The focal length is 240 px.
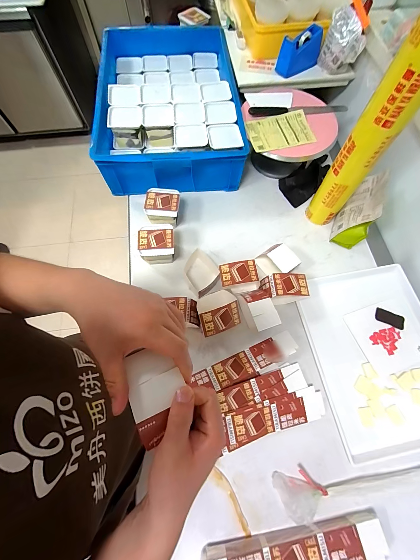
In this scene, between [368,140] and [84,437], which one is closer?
[84,437]

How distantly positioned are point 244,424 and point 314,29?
1130 mm

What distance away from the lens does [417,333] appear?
0.63m

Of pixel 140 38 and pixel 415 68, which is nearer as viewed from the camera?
pixel 415 68

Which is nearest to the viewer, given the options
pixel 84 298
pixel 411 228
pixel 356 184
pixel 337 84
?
pixel 84 298

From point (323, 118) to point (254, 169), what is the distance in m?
0.24

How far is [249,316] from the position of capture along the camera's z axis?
2.093 ft

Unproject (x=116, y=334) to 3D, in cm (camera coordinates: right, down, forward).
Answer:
(-9.3, 5.4, 23.9)

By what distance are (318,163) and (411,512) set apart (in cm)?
96.2

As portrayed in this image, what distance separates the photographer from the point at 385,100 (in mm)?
432

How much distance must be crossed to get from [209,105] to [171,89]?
0.439 ft

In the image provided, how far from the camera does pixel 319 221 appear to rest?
0.74 metres

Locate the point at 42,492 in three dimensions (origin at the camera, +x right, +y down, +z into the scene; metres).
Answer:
(-0.150, 0.190, 0.214)

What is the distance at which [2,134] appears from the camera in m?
1.91

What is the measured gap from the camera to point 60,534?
0.21 meters

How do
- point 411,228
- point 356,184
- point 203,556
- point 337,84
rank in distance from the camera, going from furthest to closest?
point 337,84, point 411,228, point 356,184, point 203,556

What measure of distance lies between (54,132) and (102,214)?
3.139ft

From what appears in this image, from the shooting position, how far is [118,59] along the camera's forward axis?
2.957ft

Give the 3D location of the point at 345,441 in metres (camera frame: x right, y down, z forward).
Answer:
(0.306, 0.366, 0.541)

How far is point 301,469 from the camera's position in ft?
1.71

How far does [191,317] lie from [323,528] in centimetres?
48.6

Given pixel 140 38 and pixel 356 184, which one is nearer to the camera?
pixel 356 184

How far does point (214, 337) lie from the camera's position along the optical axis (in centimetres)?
62.5
